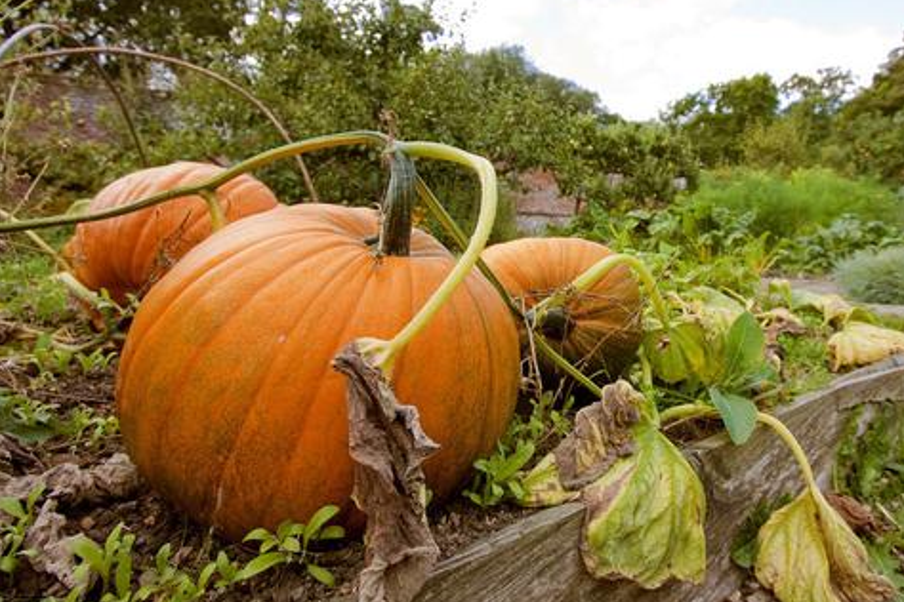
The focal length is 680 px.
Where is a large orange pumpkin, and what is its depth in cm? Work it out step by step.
Pixel: (277, 376)
Opposite edges: (121, 406), (510, 319)
Apparent span = sqrt((510 - 121)^2 + (406 - 319)^2) = 399 px
Actual span ≈ 45.4 cm
Distance from the camera = focal length * actual span / apparent span = 680 * 45.4 / 399 = 77.4 cm
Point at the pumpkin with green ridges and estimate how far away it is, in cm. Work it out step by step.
Pixel: (582, 313)
Opposite edges: (502, 242), (636, 353)
Apparent span = sqrt((636 - 502)^2 + (353 - 242)^2) = 174 px
Actual span ≈ 27.5 cm
Distance from the camera = focal length * actual span / apparent span = 680 * 27.5 / 174 = 107.5 cm
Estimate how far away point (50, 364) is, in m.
1.069
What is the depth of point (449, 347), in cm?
79.0
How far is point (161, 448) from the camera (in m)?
0.764
